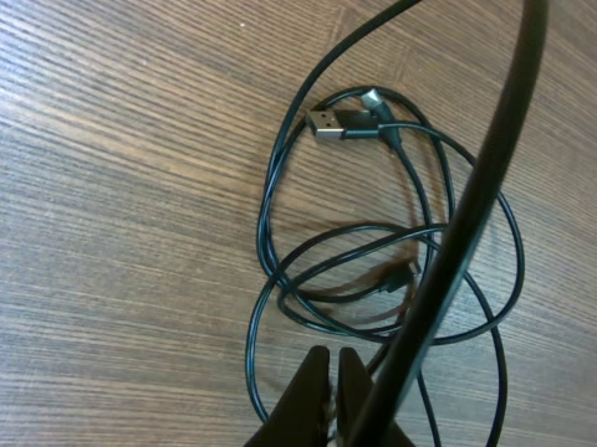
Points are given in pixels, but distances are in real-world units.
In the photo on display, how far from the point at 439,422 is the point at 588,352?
0.419ft

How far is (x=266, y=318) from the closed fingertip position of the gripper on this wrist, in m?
0.10

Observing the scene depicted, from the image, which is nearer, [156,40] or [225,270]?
[156,40]

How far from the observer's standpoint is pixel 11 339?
6.30 inches

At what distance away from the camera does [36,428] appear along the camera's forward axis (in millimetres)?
167

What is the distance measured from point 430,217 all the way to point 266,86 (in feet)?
0.34

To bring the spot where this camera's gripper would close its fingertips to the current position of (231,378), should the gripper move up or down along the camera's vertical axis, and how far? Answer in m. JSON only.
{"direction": "down", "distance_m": 0.037}

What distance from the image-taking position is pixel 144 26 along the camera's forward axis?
0.514ft

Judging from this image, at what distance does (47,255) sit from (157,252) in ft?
0.12

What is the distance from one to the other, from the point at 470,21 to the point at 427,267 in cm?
12.8

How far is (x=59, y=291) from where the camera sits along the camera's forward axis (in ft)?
0.53

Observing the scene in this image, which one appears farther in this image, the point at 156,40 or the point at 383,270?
the point at 383,270

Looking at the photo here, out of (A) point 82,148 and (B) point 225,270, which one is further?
(B) point 225,270

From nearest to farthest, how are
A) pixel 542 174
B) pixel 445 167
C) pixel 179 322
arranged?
pixel 179 322 < pixel 445 167 < pixel 542 174

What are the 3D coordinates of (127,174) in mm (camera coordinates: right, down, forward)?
(-66, -19, 163)

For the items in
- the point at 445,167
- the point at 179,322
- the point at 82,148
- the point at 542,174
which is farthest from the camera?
the point at 542,174

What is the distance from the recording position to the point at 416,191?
0.20 m

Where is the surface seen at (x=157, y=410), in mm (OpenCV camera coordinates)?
(-61, 81, 180)

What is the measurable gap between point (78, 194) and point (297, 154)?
0.286 feet

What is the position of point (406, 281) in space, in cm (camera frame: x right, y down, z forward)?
(5.6, 3.0, 20.6)

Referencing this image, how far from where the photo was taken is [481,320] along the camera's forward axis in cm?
22.8

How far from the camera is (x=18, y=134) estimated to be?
15.1 cm

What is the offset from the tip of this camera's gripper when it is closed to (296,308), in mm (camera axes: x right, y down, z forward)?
(-9, 6, 97)

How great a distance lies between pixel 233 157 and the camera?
17.3 cm

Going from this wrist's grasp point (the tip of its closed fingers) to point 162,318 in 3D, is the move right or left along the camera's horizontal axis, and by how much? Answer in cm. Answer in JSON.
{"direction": "left", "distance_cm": 6.5}

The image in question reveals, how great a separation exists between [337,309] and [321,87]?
105mm

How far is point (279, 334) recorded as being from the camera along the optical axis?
7.54 inches
